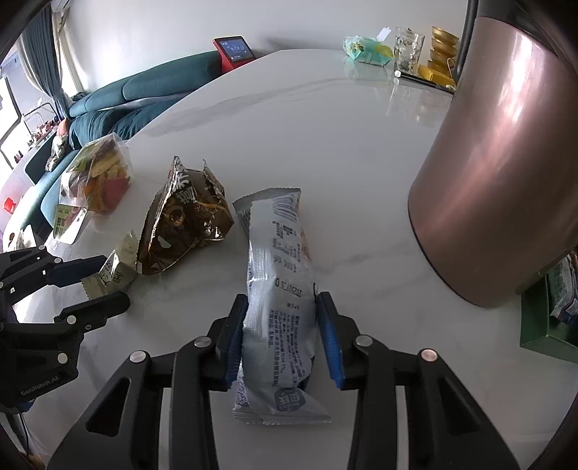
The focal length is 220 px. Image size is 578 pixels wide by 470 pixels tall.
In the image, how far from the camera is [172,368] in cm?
6.5

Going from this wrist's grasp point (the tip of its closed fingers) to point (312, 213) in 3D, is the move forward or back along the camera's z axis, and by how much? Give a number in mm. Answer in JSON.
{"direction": "forward", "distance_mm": 35}

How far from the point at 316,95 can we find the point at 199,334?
1.111ft

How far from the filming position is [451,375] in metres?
0.050

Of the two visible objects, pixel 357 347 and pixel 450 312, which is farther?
pixel 450 312

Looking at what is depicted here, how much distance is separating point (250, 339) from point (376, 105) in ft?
1.130

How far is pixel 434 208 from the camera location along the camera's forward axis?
0.401ft

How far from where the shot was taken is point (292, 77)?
338mm

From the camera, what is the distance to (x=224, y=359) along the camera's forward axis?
7.1 centimetres

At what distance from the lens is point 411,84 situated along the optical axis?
1.179 ft

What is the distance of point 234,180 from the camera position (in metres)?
0.187

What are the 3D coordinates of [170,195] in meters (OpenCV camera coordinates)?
(-0.066, -0.027, 0.117)

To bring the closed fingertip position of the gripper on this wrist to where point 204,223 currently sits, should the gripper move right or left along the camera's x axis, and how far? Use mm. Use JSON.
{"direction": "left", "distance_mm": 47}

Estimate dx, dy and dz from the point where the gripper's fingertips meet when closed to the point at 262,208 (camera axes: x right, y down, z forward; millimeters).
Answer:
(-13, -56, 1)

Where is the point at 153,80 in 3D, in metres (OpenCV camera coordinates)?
(-0.620, -0.769, 0.720)

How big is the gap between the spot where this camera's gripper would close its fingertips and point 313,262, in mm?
32

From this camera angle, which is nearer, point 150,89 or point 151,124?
point 151,124

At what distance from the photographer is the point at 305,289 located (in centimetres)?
10.7

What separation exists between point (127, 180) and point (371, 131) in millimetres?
281

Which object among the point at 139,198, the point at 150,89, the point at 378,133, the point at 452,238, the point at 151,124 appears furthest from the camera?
the point at 150,89

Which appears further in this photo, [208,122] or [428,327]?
[208,122]

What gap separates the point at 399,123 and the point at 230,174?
0.234 metres

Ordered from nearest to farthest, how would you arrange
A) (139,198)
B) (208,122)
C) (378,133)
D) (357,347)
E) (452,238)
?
(357,347), (452,238), (139,198), (378,133), (208,122)

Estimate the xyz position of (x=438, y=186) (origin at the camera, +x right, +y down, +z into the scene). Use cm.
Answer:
(10.1, -3.6, 11.6)

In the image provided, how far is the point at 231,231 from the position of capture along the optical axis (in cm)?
15.8

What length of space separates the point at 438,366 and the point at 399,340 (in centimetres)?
6.0

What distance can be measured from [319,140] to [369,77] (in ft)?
1.047
